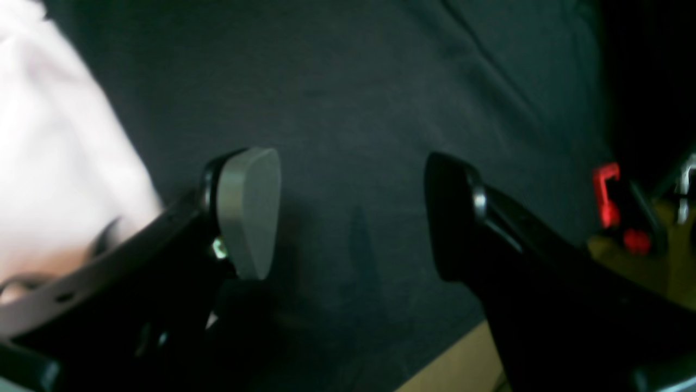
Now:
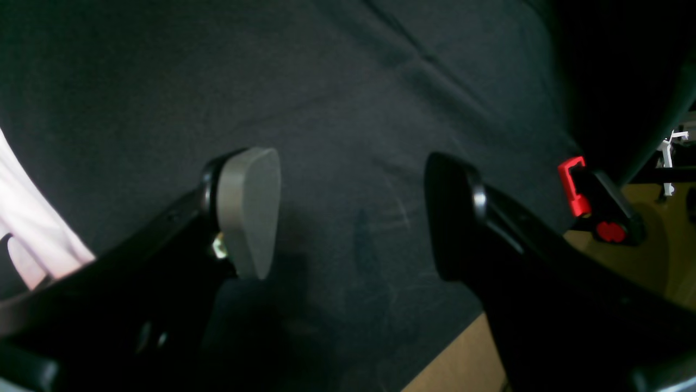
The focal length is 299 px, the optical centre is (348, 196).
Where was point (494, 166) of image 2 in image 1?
[533, 166]
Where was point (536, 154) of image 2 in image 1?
[574, 159]
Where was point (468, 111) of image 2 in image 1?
[515, 110]
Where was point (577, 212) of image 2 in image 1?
[605, 220]
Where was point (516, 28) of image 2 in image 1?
[569, 33]
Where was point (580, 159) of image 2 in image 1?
[615, 168]
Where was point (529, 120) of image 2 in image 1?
[571, 125]
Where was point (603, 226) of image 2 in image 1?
[631, 233]
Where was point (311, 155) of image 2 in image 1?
[368, 136]
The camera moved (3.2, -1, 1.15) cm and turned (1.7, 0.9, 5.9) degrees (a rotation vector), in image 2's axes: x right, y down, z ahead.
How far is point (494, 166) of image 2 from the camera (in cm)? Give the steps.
Match in image 1: (533, 166)
Lens distortion: small
Without the rotation = (533, 166) rotated by (-1.7, -0.9, -5.9) degrees = (522, 157)
Parallax in x = 522 - 494 = 28 px
Pixels from centre = 522 - 348 = 174 px
Depth = (focal length * move right - pixels from centre * move ahead) / parallax = (299 * 3.2 - 174 * 1.15) / 28 = (956.8 - 200.1) / 28 = 756.7 / 28 = 27.0 cm
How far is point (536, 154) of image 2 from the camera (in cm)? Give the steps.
Match in image 1: (574, 159)
Lens distortion: small
Without the rotation = (574, 159) rotated by (-1.7, -0.9, -5.9) degrees = (561, 146)
Parallax in x = 561 - 536 = 25 px
Pixels from centre = 561 - 348 = 213 px
Depth = (focal length * move right - pixels from centre * move ahead) / parallax = (299 * 3.2 - 213 * 1.15) / 25 = (956.8 - 244.95) / 25 = 711.85 / 25 = 28.5 cm
